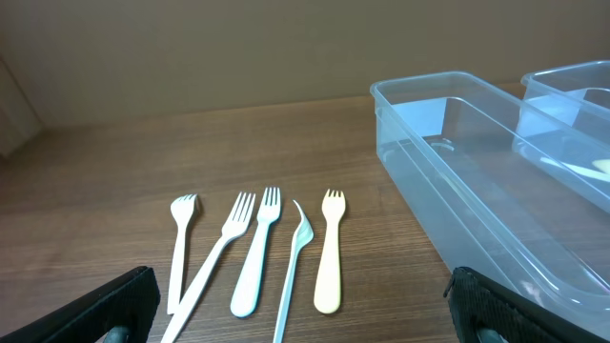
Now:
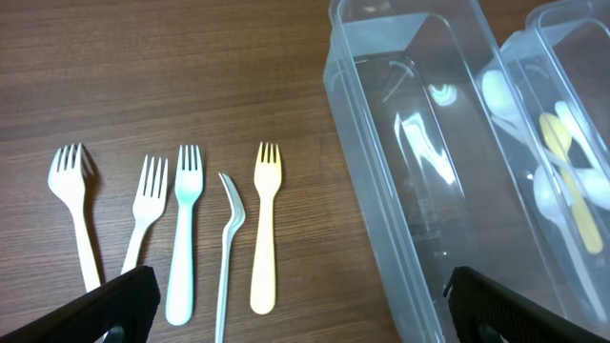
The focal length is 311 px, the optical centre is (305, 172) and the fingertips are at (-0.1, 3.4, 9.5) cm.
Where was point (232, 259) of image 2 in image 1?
[299, 267]
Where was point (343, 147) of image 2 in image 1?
[399, 188]
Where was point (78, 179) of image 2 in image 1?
[190, 206]
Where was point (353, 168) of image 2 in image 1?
[411, 197]
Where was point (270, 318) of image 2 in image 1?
[335, 322]
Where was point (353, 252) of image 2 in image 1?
[422, 266]
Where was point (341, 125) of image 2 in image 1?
[394, 169]
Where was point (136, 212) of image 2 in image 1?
[223, 231]
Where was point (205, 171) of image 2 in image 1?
[282, 207]
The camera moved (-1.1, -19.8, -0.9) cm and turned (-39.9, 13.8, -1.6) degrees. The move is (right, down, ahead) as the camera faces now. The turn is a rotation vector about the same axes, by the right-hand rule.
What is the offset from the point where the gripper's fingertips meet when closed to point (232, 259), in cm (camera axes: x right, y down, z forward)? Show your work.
Same point in image 1: (299, 267)
Lens distortion: small
With the camera's turn undone = (299, 267) rotated by (39.9, -13.8, 1.6) degrees = (218, 37)
Parallax in y = 37 - 259 = -222 px
Pixels from centre = 37 - 172 = -135 px
Depth = (focal length × move down - pixels from centre × move ahead) / parallax = (311 × (-19.8) - (-135) × (-0.9)) / (-222) = (-6157.8 - 121.5) / (-222) = -6279.3 / (-222) = 28.3 cm
Right of the camera = (x - centre x) × depth / focal length = (232 - 305) × 28.3 / 311 = -6.6 cm
Down from the camera = (y - centre y) × depth / focal length = (259 - 172) × 28.3 / 311 = 7.9 cm
Offset = (right, down, depth) - fingertips = (-6.6, 7.9, 28.3) - (-0.1, 3.4, 9.5) = (-6.5, 4.5, 18.8) cm
Is that point where the fingertips would close? no
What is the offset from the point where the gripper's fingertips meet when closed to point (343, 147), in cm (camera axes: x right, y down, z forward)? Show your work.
Same point in image 1: (399, 188)
Lens distortion: small
With the camera's turn undone = (399, 188) rotated by (39.9, -13.8, 1.6) degrees = (334, -55)
Parallax in y = -55 - 147 = -202 px
Pixels from centre = -55 - 172 = -227 px
Depth = (focal length × move down - pixels from centre × move ahead) / parallax = (311 × (-19.8) - (-227) × (-0.9)) / (-202) = (-6157.8 - 204.3) / (-202) = -6362.1 / (-202) = 31.5 cm
Right of the camera = (x - centre x) × depth / focal length = (343 - 305) × 31.5 / 311 = 3.8 cm
Down from the camera = (y - centre y) × depth / focal length = (147 - 172) × 31.5 / 311 = -2.5 cm
Offset = (right, down, depth) - fingertips = (3.8, -2.5, 31.5) - (-0.1, 3.4, 9.5) = (3.9, -5.9, 22.0) cm
Is that point where the fingertips would close? no
